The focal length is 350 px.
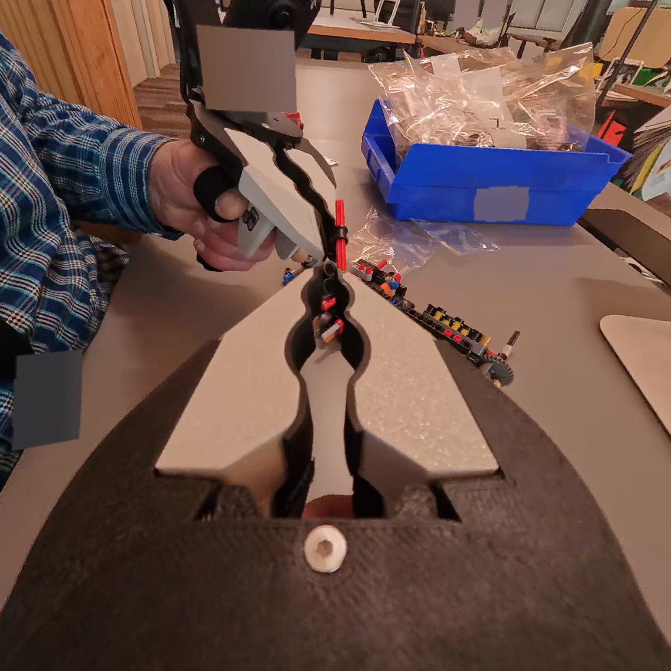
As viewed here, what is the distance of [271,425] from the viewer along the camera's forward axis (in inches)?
2.85

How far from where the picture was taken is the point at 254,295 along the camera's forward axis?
332 mm

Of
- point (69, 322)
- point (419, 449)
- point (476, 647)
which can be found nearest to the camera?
point (476, 647)

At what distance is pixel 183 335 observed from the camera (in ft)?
0.951

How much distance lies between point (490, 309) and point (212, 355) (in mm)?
321

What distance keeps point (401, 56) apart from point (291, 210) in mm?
2095

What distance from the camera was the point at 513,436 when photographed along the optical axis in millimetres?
72

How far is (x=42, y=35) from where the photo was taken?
0.443 m

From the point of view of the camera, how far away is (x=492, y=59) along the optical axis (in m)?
0.474

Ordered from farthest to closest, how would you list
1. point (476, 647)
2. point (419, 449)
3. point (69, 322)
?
1. point (69, 322)
2. point (419, 449)
3. point (476, 647)

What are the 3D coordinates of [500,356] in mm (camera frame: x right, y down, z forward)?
(125, 14, 272)

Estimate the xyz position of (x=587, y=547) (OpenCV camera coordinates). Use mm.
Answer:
(38, 32, 57)

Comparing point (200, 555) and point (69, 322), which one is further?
point (69, 322)

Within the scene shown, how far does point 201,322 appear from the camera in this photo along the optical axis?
301mm

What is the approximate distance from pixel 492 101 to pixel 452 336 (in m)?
0.371

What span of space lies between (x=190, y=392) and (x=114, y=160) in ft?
0.947

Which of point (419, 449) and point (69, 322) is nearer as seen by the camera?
point (419, 449)

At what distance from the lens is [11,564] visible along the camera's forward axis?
179 mm

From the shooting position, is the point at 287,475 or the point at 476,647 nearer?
the point at 476,647

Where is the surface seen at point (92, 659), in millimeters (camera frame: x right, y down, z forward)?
(-28, 36, 43)

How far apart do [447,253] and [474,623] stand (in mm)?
411

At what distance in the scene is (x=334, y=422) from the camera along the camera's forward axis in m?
0.250

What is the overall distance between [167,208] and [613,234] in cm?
56.7
